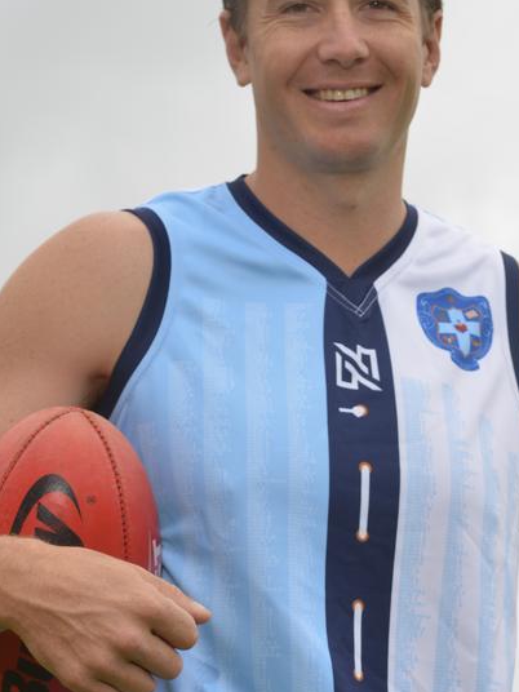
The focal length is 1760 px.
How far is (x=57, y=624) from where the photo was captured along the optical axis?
10.7ft

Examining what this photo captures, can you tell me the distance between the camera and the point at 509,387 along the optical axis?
4.31 metres

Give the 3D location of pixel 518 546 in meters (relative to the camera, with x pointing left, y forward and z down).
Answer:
(-0.63, 4.28, 0.49)

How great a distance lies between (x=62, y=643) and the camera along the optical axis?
10.7 feet

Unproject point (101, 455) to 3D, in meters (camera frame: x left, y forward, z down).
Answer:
(0.33, 3.68, 0.23)

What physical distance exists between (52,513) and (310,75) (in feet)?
4.22

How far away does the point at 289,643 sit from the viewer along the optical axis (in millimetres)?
3723

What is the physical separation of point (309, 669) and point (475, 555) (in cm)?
55

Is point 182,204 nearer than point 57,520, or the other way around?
point 57,520

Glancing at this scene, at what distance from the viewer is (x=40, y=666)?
3645 millimetres

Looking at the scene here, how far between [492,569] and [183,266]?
3.31 feet

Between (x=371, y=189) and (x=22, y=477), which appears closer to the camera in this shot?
(x=22, y=477)

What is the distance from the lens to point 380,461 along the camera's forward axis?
3.95 m

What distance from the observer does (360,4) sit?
14.1 ft

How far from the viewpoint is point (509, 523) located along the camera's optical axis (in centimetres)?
419

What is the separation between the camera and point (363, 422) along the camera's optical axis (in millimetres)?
4008

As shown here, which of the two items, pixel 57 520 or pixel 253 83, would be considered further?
pixel 253 83

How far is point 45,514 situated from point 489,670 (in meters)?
1.15

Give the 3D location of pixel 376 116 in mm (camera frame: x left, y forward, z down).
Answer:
(-283, 4253, -554)

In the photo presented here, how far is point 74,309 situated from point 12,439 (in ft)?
1.24

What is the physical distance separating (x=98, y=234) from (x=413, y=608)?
1.12 meters
